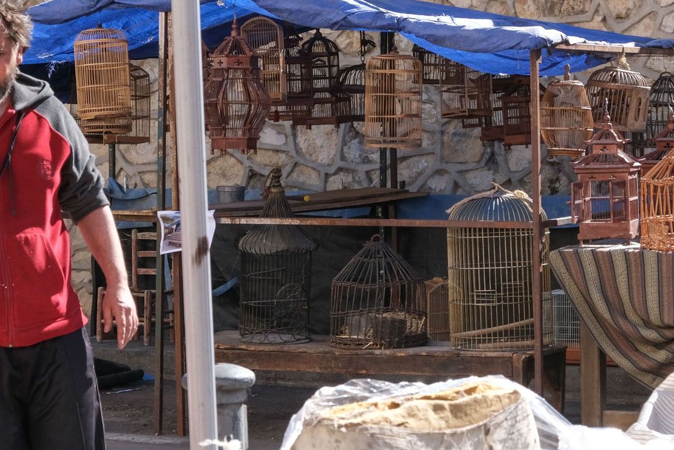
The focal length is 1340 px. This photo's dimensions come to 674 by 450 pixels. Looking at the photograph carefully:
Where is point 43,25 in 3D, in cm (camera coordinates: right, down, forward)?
(-172, -117, 792)

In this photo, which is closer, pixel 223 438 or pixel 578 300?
pixel 223 438

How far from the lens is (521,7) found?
9241 millimetres

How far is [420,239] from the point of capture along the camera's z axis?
8.45m

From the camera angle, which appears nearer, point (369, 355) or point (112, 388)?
point (369, 355)

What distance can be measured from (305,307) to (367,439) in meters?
4.69

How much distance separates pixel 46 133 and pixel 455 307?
3104mm

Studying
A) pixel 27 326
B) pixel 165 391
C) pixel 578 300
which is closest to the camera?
pixel 27 326

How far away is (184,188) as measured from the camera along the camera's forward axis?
3.23m

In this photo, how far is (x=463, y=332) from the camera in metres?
6.71

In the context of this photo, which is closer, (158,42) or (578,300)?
(578,300)

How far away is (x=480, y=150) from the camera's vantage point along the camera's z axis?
9.33 metres

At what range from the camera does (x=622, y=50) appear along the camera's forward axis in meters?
7.06

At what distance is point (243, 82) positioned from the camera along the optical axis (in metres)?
7.05

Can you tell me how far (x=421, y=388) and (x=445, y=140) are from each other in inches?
258

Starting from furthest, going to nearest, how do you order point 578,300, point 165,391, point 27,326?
point 165,391, point 578,300, point 27,326

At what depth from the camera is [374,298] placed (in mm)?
7030

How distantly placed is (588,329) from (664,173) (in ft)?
2.73

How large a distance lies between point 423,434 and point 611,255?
365 centimetres

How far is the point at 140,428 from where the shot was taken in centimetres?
746

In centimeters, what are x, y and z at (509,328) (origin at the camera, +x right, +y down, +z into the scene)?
(86, 51, 665)

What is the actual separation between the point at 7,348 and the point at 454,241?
10.6 ft

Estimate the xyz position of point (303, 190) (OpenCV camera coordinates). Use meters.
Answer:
(-0.25, -0.25, 9.86)
